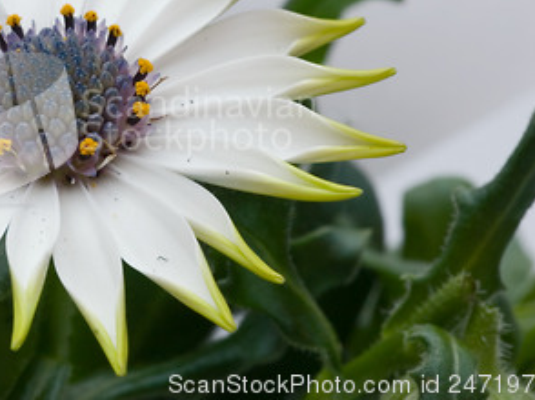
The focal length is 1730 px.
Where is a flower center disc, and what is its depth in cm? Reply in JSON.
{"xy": [55, 97], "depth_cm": 15.0}
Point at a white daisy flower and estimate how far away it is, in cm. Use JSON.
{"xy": [60, 108], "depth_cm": 14.9}
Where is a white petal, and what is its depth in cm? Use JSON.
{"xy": [268, 130], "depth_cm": 14.3}
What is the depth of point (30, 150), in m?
0.145
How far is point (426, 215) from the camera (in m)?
0.196
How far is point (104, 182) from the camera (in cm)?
14.5
